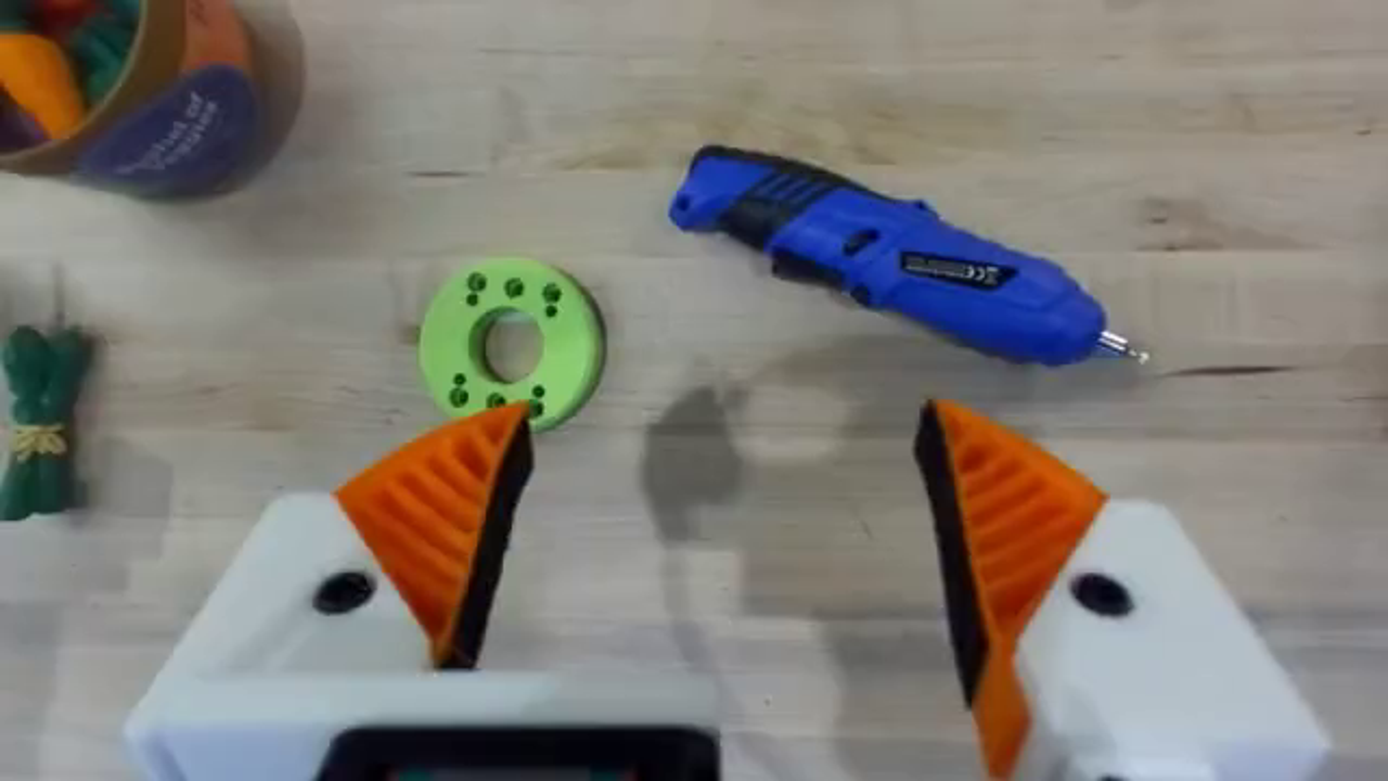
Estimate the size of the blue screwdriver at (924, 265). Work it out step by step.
Actual span ≈ 22.6 cm
Opposite edges: (685, 178), (1127, 340)
Span in the image = √((1127 − 685)² + (340 − 178)²) = 471 px
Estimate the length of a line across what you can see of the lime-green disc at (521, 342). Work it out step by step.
Actual span ≈ 9.1 cm
Opposite edges: (424, 325), (603, 357)
Span in the image = √((603 − 424)² + (357 − 325)²) = 182 px
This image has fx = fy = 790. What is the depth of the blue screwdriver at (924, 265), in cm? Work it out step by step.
Distance = focal length × actual span / span in the image = 790 × 22.6 / 471 = 37.9 cm
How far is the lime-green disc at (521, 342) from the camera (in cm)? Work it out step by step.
Distance = focal length × actual span / span in the image = 790 × 9.1 / 182 = 39.5 cm
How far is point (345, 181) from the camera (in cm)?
42.2
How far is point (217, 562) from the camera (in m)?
0.418
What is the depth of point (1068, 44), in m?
0.393
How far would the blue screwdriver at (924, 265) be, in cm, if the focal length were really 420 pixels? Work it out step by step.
Distance = focal length × actual span / span in the image = 420 × 22.6 / 471 = 20.2 cm
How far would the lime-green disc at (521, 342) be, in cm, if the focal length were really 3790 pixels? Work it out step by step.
Distance = focal length × actual span / span in the image = 3790 × 9.1 / 182 = 189.5 cm
